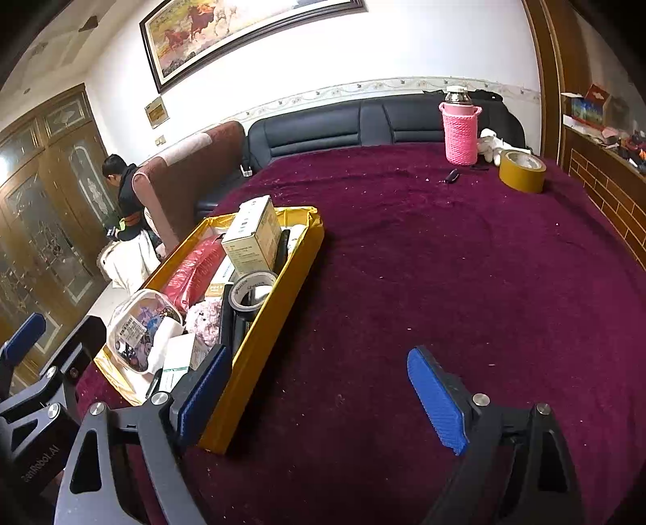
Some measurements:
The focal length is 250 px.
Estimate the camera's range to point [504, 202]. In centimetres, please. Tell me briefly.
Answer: Along the camera's viewing axis, point [504, 202] is 32 centimetres out.
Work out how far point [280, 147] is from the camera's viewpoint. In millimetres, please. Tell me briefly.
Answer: The camera is separated from point [280, 147] by 1482 millimetres.
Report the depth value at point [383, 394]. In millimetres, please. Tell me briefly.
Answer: In this image, the depth of point [383, 394] is roughly 176 millimetres.
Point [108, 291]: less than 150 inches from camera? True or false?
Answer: True.
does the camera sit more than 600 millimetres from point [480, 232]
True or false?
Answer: False.
